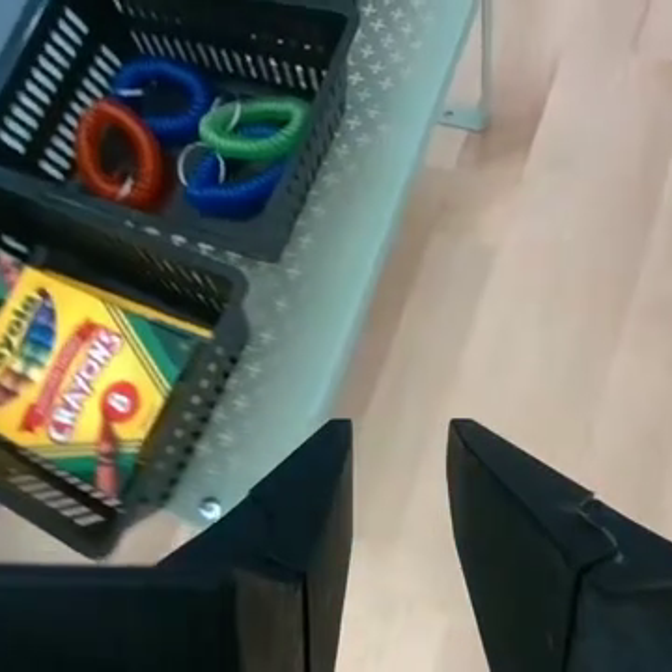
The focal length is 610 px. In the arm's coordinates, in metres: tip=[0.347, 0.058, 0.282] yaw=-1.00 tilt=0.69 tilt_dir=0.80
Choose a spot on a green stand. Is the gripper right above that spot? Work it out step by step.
Green stand: at (355, 243)
Going straight down, the gripper lands at: (447, 513)
Gap right in the picture ≈ -0.030 m
Gap up in the picture ≈ 0.112 m
Picture right, in the arm's axes = (cos(yaw), sin(yaw)) = (cos(-1.00), sin(-1.00)) = (0.540, -0.841)
Picture up, in the arm's axes = (-sin(yaw), cos(yaw)) = (0.841, 0.540)
Move = gap right · picture right + gap up · picture up = -0.030 · (0.540, -0.841) + 0.112 · (0.841, 0.540) = (0.078, 0.086) m
Goal = tip + move = (0.347, 0.058) + (0.078, 0.086) = (0.425, 0.144) m
Distance to move = √(0.078² + 0.086²) = 0.116 m
Lined up (within 0.02 m)? 0.116 ≥ 0.02, so no
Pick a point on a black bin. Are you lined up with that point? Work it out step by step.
Black bin: at (191, 396)
Going straight down, the gripper lands at: (447, 513)
Gap right in the picture ≈ -0.088 m
Gap up in the picture ≈ 0.036 m
Picture right, in the arm's axes = (cos(yaw), sin(yaw)) = (cos(-1.00), sin(-1.00)) = (0.540, -0.841)
Picture up, in the arm's axes = (-sin(yaw), cos(yaw)) = (0.841, 0.540)
Move = gap right · picture right + gap up · picture up = -0.088 · (0.540, -0.841) + 0.036 · (0.841, 0.540) = (-0.017, 0.093) m
Goal = tip + move = (0.347, 0.058) + (-0.017, 0.093) = (0.330, 0.151) m
Distance to move = √((-0.017)² + 0.093²) = 0.095 m
Lined up (within 0.02 m)? 0.095 ≥ 0.02, so no
